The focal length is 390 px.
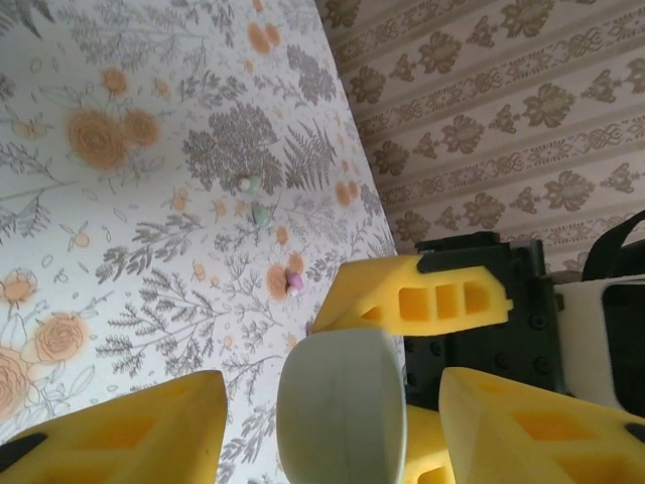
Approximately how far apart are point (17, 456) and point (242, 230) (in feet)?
1.125

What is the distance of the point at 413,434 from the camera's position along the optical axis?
5.81 inches

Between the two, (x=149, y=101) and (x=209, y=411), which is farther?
(x=149, y=101)

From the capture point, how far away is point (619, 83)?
0.564 m

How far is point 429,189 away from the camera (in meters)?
0.733

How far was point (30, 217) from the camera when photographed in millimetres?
241

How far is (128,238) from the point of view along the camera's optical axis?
29.3cm

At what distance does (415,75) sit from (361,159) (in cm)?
17.5

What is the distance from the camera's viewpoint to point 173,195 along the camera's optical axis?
0.336 metres

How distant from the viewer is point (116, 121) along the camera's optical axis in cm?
30.4

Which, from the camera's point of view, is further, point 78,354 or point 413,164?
point 413,164

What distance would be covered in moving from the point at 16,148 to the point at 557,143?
68.5 cm

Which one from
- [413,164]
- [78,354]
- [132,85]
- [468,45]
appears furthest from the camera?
[413,164]

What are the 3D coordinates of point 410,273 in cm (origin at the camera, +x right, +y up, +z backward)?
(2.6, -1.0, -12.3)

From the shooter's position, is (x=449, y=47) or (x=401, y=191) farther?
(x=401, y=191)

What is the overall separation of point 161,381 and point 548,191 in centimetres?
63.7

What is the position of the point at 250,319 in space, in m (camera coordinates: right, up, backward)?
(-0.074, -0.075, -0.383)

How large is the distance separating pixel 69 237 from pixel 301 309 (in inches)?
10.08

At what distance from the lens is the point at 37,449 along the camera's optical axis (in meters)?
0.062

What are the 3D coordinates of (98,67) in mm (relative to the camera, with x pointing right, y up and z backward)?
(-176, 135, -300)

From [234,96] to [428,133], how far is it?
39.7cm

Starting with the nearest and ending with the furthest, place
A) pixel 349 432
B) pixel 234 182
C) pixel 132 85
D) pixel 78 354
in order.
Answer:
1. pixel 349 432
2. pixel 78 354
3. pixel 132 85
4. pixel 234 182

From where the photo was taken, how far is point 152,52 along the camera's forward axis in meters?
0.347
